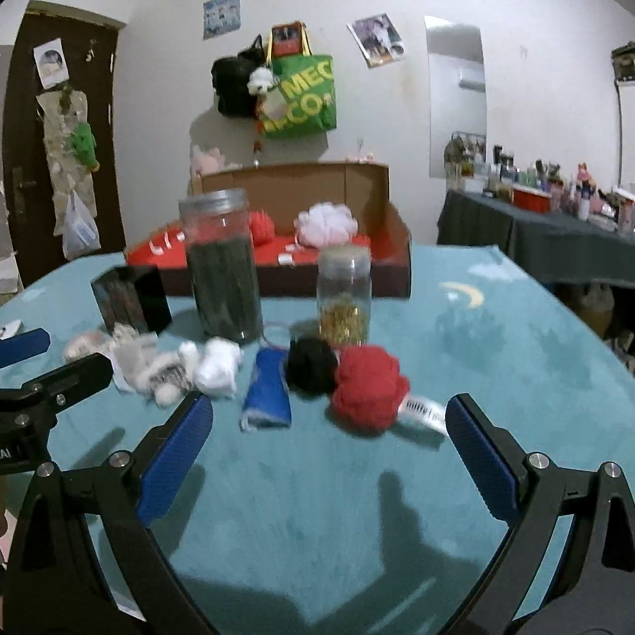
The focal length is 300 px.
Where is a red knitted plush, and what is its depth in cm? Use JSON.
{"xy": [369, 395], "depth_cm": 15.7}
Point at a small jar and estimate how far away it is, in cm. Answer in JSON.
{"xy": [344, 294], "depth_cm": 21.7}
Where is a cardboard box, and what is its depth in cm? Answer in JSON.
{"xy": [282, 190], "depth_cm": 50.5}
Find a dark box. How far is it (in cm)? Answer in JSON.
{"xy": [130, 296], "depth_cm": 22.6}
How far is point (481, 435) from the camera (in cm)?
7.9
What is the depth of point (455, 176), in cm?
120.7
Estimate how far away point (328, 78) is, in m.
0.939
